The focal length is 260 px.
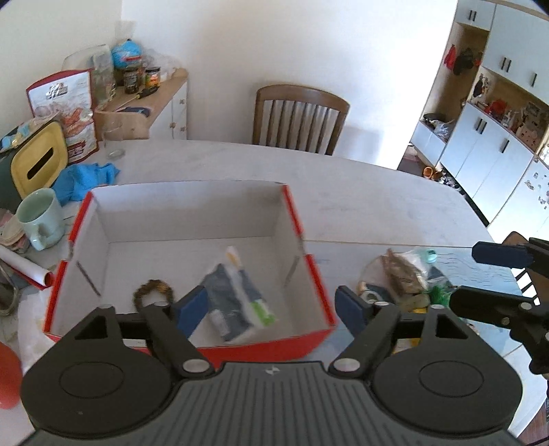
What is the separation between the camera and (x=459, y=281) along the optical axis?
0.429 m

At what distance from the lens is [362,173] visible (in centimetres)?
63.7

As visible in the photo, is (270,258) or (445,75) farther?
(445,75)

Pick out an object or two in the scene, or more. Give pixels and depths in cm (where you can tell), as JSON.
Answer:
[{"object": "brown beaded bracelet", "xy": [151, 287]}, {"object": "red box", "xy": [302, 338], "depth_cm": 21.6}, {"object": "worktop", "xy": [377, 192], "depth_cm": 58.6}, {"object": "packet", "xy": [237, 292], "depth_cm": 28.1}]

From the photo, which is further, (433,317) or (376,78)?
(376,78)

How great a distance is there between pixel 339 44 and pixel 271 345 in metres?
1.271

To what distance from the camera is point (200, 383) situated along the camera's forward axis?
0.050m

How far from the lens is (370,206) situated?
0.541 meters

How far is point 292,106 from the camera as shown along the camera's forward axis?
1.141m

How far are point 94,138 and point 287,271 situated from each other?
568 mm

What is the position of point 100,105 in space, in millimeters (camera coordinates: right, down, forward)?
(-543, -386, 609)

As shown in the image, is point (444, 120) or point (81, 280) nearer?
point (81, 280)

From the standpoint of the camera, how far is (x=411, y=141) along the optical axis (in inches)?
112.66

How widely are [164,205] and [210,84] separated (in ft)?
3.244

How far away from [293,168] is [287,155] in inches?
2.33

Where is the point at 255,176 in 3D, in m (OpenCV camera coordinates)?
(-0.036, -0.110, 0.543)

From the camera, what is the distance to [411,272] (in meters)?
0.348

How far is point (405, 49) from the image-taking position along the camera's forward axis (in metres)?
0.956
